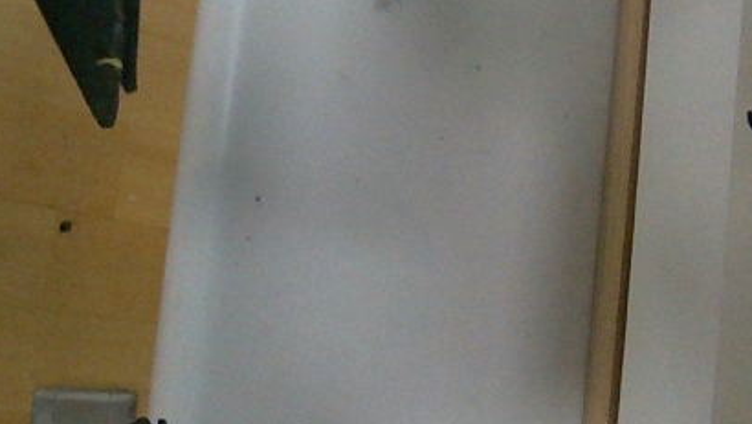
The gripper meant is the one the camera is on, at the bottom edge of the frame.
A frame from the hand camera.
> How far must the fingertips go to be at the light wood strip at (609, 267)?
0.224 m
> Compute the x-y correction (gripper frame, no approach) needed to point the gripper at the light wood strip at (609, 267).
0.091 m to the right / 0.086 m down
